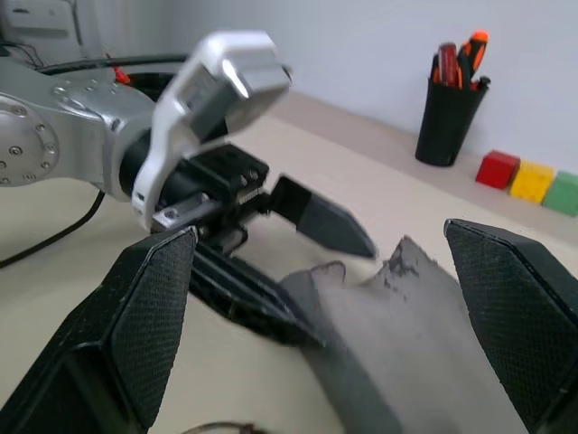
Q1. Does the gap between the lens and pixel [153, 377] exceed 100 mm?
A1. Nope

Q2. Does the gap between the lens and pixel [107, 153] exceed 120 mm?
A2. Yep

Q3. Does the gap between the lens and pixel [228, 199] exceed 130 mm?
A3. Yep

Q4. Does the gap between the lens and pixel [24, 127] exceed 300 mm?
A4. Nope

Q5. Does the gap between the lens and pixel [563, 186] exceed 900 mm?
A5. Nope

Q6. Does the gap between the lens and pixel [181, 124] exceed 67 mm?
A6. Yep

